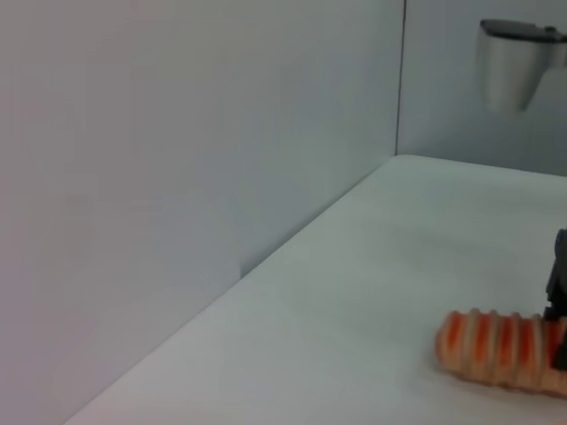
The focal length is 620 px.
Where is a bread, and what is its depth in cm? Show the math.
Location: (492, 349)
Edge pixels: (538, 391), (546, 322)
Size in the image = sqrt((546 - 538)^2 + (391 - 322)^2) = 69 px
Actual size ≈ 4.8 cm
Depth = focal length * actual size / size in the image = 620 * 4.8 / 69 = 43.1 cm
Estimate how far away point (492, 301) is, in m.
0.528
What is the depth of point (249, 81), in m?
0.505
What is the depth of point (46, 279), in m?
0.375
